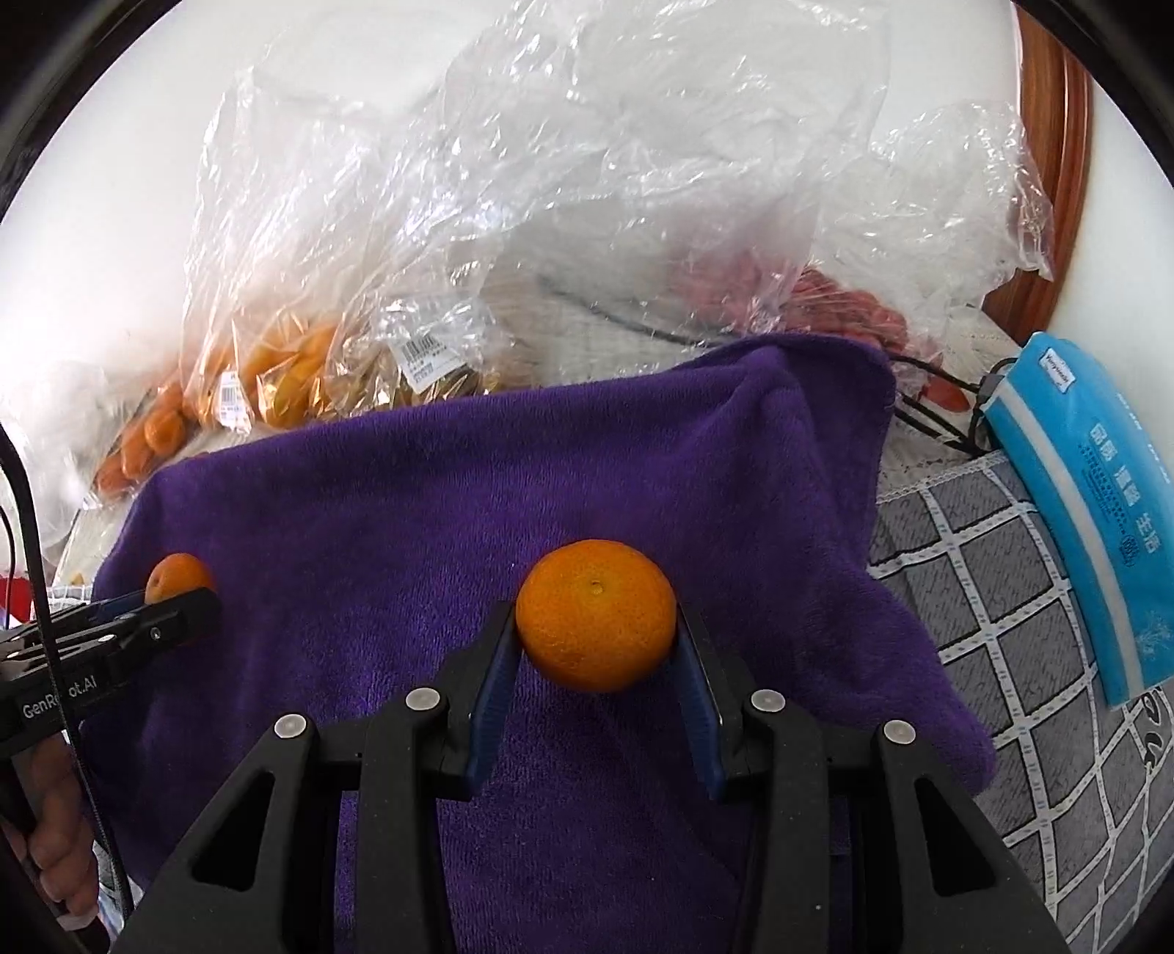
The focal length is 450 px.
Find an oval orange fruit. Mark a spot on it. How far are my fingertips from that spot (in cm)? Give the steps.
Where the fingertips would meet: at (599, 624), depth ≈ 12.9 cm
Oval orange fruit: at (596, 607), depth ≈ 10.0 cm
Forward = object depth - fingertip depth = 10.0 - 12.9 = -2.9 cm
Right of the fingertips ≈ -0.1 cm
Down from the fingertips ≈ -1.2 cm
Total distance = √(forward² + right² + down²) = √((-2.9)² + (-0.1)² + (-1.2)²) = 3.1 cm
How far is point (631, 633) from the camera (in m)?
0.099
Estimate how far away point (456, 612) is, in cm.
14.1
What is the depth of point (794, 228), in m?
0.134
